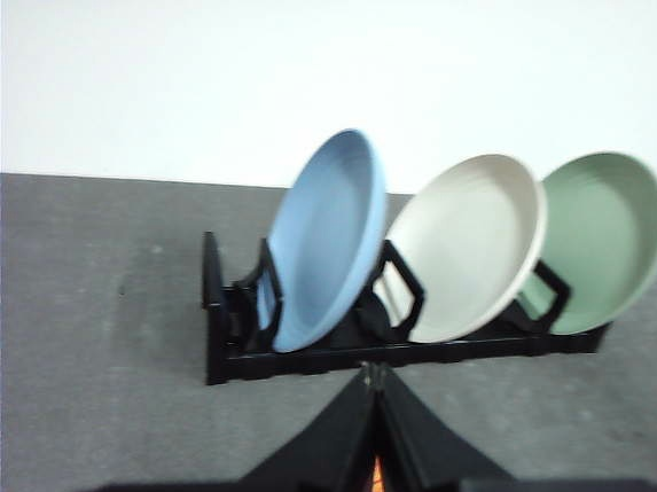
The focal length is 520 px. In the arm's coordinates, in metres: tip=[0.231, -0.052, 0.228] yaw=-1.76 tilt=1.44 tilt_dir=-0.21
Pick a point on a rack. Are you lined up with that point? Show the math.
Rack: at (231, 345)
Spot straight below the gripper: below the image
Gap right in the image ≈ -0.090 m
Gap up in the image ≈ 0.257 m
Image right, in the arm's axes = (cos(yaw), sin(yaw)) = (cos(-1.76), sin(-1.76)) = (-0.188, -0.982)
Image up, in the arm's axes = (-sin(yaw), cos(yaw)) = (0.982, -0.188)
Move = gap right × image right + gap up × image up = -0.090 × (-0.188, -0.982) + 0.257 × (0.982, -0.188) = (0.269, 0.040) m
Goal = tip + move = (0.231, -0.052) + (0.269, 0.040) = (0.500, -0.012) m
Length of the move = √(0.269² + 0.040²) = 0.272 m
Lined up (within 0.02 m)? 0.272 ≥ 0.02, so no
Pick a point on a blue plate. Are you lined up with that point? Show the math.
Blue plate: at (329, 235)
Spot straight below the gripper: below the image
Gap right in the image ≈ -0.023 m
Gap up in the image ≈ 0.333 m
Image right, in the arm's axes = (cos(yaw), sin(yaw)) = (cos(-1.76), sin(-1.76)) = (-0.188, -0.982)
Image up, in the arm's axes = (-sin(yaw), cos(yaw)) = (0.982, -0.188)
Move = gap right × image right + gap up × image up = -0.023 × (-0.188, -0.982) + 0.333 × (0.982, -0.188) = (0.331, -0.040) m
Goal = tip + move = (0.231, -0.052) + (0.331, -0.040) = (0.562, -0.092) m
Length of the move = √(0.331² + (-0.040)²) = 0.333 m
Lined up (within 0.02 m)? 0.333 ≥ 0.02, so no
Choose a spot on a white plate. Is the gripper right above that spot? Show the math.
White plate: at (476, 262)
Spot straight below the gripper: below the image
Gap right in the image ≈ 0.120 m
Gap up in the image ≈ 0.348 m
Image right, in the arm's axes = (cos(yaw), sin(yaw)) = (cos(-1.76), sin(-1.76)) = (-0.188, -0.982)
Image up, in the arm's axes = (-sin(yaw), cos(yaw)) = (0.982, -0.188)
Move = gap right × image right + gap up × image up = 0.120 × (-0.188, -0.982) + 0.348 × (0.982, -0.188) = (0.319, -0.183) m
Goal = tip + move = (0.231, -0.052) + (0.319, -0.183) = (0.550, -0.235) m
Length of the move = √(0.319² + (-0.183)²) = 0.368 m
Lined up (within 0.02 m)? 0.368 ≥ 0.02, so no
